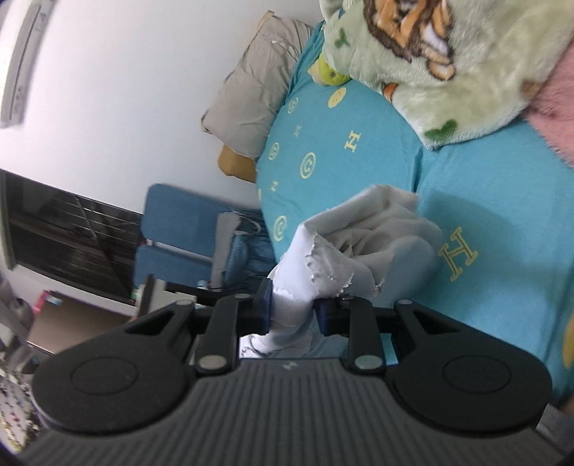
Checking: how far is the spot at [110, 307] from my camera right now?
The camera is 177.6 cm from the spot at [110, 307].
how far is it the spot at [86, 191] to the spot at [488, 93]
Around 181.5 cm, point to point.
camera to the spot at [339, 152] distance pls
Roughly 55.6 cm from the viewpoint.
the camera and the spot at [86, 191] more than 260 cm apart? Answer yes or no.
No.
